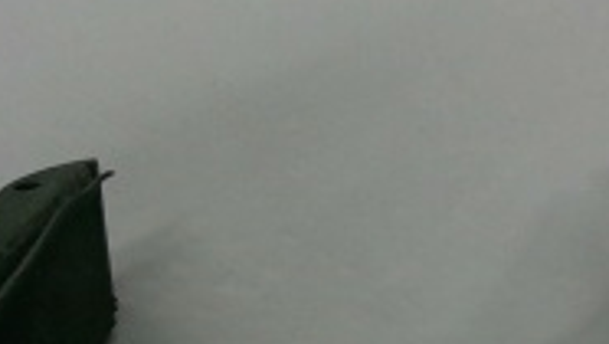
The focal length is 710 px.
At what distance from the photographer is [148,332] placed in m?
0.101

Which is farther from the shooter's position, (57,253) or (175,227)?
(175,227)

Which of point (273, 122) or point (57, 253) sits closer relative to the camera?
point (57, 253)

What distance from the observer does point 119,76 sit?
0.124m

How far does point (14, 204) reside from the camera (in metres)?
0.078

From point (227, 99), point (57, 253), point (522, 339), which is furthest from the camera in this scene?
point (227, 99)

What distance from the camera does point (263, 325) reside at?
0.101 metres

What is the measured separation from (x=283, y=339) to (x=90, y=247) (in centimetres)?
3.1

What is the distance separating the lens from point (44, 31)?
0.427 feet

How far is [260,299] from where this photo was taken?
10.3cm

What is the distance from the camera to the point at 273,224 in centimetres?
10.9

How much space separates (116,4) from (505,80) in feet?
0.238

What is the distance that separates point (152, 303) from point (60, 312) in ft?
0.088

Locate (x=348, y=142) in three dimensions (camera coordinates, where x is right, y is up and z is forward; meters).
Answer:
(0.007, 0.005, 0.117)

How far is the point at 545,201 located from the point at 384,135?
2.8cm

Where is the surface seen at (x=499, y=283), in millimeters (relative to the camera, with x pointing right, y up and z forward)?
(29, -16, 104)

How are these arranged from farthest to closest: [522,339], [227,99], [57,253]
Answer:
[227,99] → [522,339] → [57,253]

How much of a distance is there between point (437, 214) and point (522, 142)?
20 mm

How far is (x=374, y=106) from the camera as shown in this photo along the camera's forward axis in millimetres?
120

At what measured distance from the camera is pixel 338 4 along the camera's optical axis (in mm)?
132

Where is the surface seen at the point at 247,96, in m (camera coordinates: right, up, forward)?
(-0.010, 0.013, 0.122)

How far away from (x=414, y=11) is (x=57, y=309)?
85 millimetres

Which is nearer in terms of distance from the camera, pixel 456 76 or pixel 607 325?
pixel 607 325
